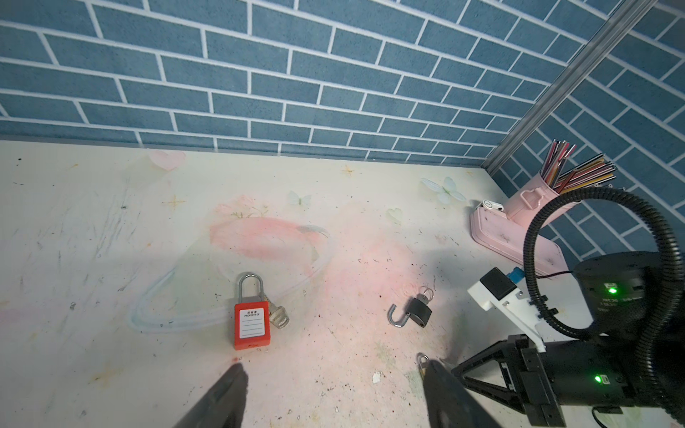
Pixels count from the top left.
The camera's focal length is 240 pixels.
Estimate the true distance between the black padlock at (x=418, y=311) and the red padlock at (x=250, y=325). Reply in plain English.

The black padlock at (x=418, y=311) and the red padlock at (x=250, y=325) are 9.3 inches apart.

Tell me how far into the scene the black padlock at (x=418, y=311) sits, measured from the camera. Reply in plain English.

The distance between the lens and the black padlock at (x=418, y=311) is 14.1 inches.

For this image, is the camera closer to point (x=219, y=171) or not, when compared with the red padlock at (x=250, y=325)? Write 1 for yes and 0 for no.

0

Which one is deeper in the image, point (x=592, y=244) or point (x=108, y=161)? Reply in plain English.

Out of point (x=108, y=161) and point (x=592, y=244), the one further from the camera is point (x=592, y=244).

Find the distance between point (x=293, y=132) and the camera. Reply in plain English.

Point (x=293, y=132) is at a depth of 19.7 inches.

